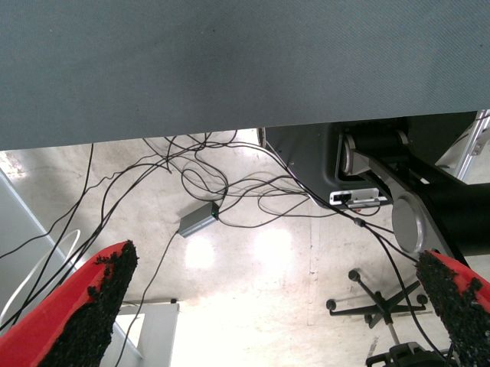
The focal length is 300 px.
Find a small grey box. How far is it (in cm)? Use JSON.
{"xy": [204, 215], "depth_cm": 137.2}
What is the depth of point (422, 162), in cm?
70.6
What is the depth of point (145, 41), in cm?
16.7
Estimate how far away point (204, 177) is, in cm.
132.0
